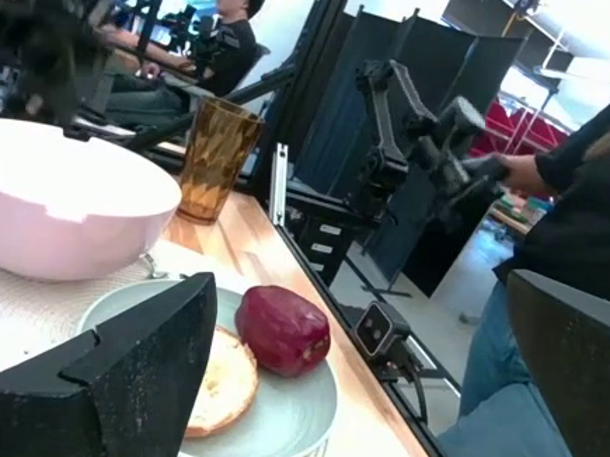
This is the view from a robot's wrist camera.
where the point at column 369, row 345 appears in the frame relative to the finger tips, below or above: below
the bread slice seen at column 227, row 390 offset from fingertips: left 7 centimeters, down 16 centimeters, forward 15 centimeters
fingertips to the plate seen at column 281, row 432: left 4 centimeters, down 20 centimeters, forward 15 centimeters
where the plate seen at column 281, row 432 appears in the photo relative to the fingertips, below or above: below
